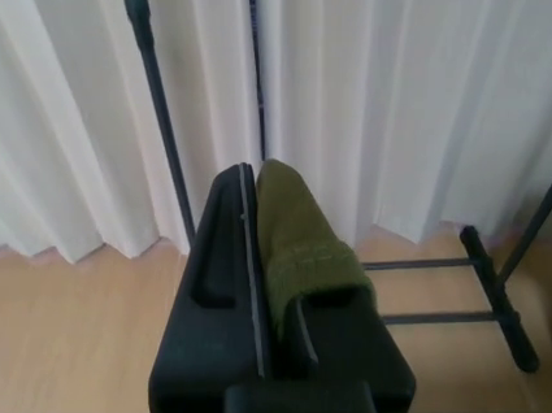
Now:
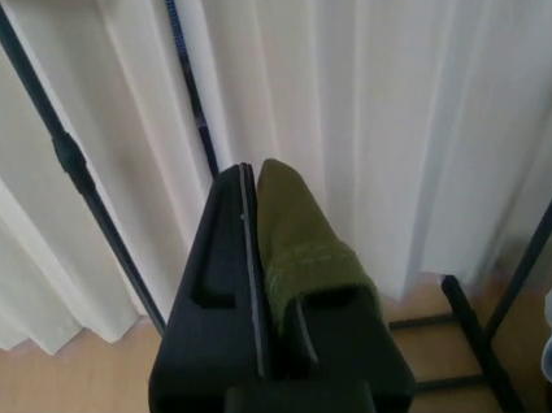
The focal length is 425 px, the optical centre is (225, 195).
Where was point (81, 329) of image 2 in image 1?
[102, 243]
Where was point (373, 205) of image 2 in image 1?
[405, 132]
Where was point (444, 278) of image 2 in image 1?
[463, 228]
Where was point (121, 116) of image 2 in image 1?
[177, 3]
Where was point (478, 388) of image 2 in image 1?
[487, 324]
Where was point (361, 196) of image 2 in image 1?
[395, 122]
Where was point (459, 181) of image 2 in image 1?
[493, 115]
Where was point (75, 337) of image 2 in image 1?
[97, 249]
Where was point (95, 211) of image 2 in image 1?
[150, 72]
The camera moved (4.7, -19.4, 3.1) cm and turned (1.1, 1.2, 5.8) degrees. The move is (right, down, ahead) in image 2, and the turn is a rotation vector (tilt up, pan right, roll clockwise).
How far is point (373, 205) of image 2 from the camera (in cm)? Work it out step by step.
Same point in image 1: (405, 132)
Lens distortion: small
With the camera's turn undone = (405, 132) rotated by (-1.1, -1.2, -5.8) degrees = (387, 124)
Parallax in y = 124 − 205 = -81 px
Pixels from centre = 124 − 195 = -71 px
Depth = (focal length × move down − pixels from centre × move ahead) / parallax = (425 × (-19.4) − (-71) × 3.1) / (-81) = (-8245 − (-220.1)) / (-81) = -8024.9 / (-81) = 99.1 cm
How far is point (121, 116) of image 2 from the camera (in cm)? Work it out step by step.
Same point in image 1: (177, 3)
Lens distortion: small
With the camera's turn undone = (177, 3) rotated by (-1.1, -1.2, -5.8) degrees = (150, 18)
Parallax in y = 18 − 116 = -98 px
Pixels from centre = 18 − 195 = -177 px
Depth = (focal length × move down − pixels from centre × move ahead) / parallax = (425 × (-19.4) − (-177) × 3.1) / (-98) = (-8245 − (-548.7)) / (-98) = -7696.3 / (-98) = 78.5 cm
